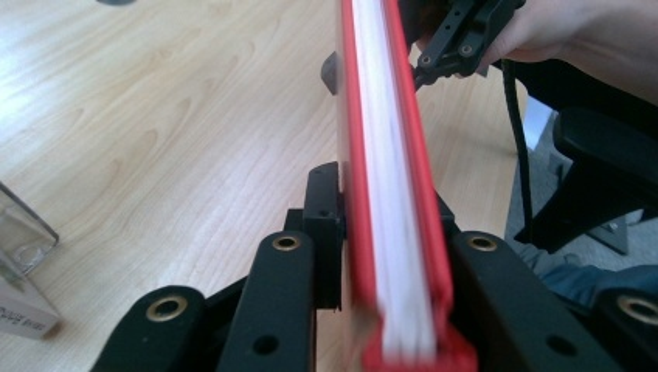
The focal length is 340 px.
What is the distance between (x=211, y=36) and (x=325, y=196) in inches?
14.96

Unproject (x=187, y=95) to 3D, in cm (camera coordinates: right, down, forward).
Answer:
(-14.5, -9.3, 34.2)

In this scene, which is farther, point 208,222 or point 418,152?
point 208,222

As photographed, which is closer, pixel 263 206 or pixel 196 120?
pixel 263 206

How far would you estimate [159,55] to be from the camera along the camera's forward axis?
14.13 inches

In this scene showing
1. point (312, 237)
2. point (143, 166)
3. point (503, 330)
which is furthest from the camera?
point (143, 166)

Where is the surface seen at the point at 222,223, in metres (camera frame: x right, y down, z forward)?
(-0.090, 0.032, 0.284)

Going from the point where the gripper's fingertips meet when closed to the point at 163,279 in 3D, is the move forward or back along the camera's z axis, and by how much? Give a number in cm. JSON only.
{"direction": "forward", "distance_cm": 13.9}

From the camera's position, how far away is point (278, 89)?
379mm

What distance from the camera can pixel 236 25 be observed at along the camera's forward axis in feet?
1.36

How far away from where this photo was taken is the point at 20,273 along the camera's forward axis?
0.748 ft

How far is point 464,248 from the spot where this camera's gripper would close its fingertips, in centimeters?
4.6

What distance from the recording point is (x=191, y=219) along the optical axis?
27.9 centimetres

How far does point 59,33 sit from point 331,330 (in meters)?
0.39

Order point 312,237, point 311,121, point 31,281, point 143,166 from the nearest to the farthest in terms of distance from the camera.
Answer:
point 312,237 < point 31,281 < point 143,166 < point 311,121

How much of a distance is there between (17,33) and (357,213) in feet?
1.41

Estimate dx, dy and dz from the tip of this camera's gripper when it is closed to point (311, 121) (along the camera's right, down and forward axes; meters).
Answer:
(-0.029, -0.072, 0.255)

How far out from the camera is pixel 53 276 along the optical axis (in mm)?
234

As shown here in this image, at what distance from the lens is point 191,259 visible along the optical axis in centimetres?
26.3

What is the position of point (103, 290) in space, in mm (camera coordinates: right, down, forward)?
(-160, 74, 237)

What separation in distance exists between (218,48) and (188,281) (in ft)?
0.87

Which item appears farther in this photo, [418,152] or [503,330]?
[418,152]

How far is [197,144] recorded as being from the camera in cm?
31.6

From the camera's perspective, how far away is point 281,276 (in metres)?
0.06

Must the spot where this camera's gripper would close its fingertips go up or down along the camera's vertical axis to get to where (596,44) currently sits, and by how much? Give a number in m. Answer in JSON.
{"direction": "up", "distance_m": 0.109}

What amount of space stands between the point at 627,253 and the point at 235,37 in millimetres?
1555

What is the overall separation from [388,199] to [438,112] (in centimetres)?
38.7
